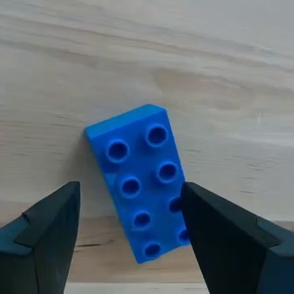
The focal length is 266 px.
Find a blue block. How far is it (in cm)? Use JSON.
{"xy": [143, 181], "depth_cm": 10.9}
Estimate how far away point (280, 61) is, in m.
0.129
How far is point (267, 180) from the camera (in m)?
0.147
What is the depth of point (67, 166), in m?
0.124
